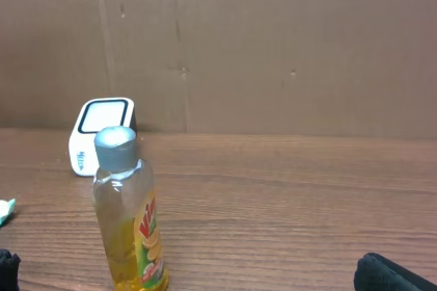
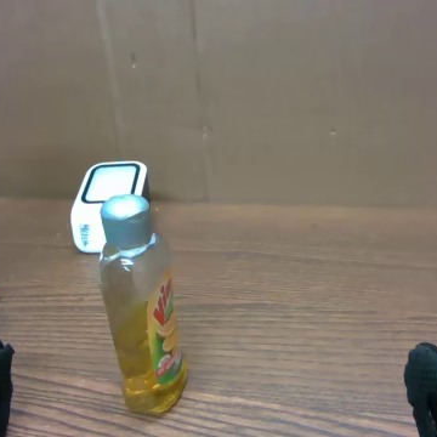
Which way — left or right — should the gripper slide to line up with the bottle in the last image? left
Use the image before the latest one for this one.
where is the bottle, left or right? left
